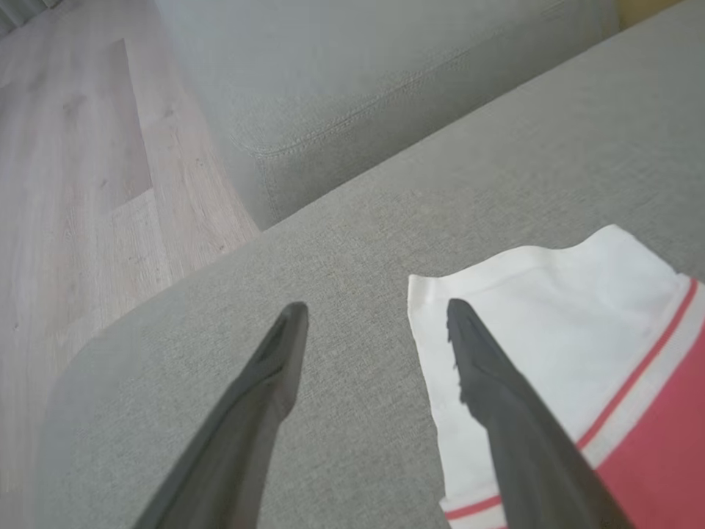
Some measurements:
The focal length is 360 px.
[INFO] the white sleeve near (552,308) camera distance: 18.3 cm
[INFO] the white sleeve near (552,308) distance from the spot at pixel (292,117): 34.9 cm
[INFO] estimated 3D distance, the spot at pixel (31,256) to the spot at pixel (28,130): 81.6 cm
